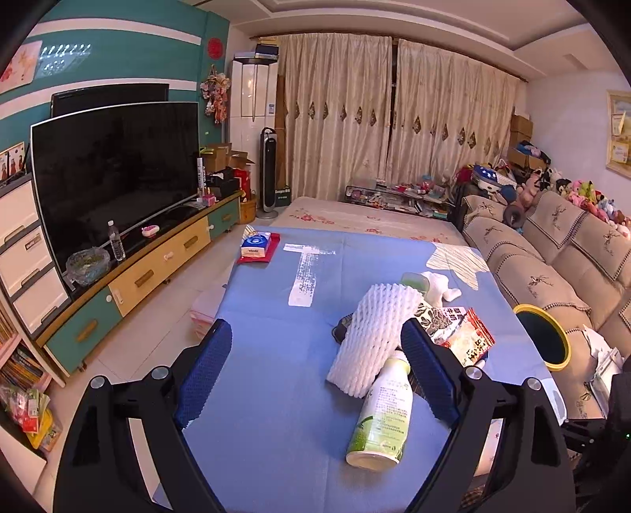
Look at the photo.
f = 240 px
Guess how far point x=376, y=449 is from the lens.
6.4 in
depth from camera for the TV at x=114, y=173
42.5 in
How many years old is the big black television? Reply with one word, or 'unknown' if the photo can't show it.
Unknown
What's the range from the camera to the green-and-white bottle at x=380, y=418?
7.6 in
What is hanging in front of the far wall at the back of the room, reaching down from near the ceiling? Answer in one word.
Curtains
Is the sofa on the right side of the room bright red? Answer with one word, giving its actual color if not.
Beige
